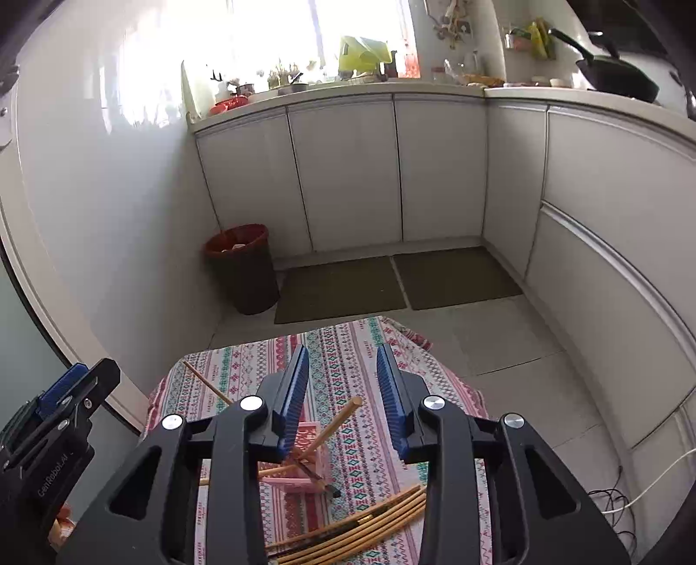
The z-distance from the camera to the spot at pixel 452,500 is 3.9 centimeters.
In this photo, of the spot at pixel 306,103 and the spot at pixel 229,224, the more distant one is the spot at pixel 229,224.
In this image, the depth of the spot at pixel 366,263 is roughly 123.4 centimeters.
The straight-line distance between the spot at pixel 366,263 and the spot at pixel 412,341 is 76.3 centimeters.
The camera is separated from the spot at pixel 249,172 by 96.1 centimeters.
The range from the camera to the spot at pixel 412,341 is 50.4 centimeters.
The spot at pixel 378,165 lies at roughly 96.7 centimeters from the camera.
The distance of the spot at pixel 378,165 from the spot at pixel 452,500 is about 106.9 centimeters.
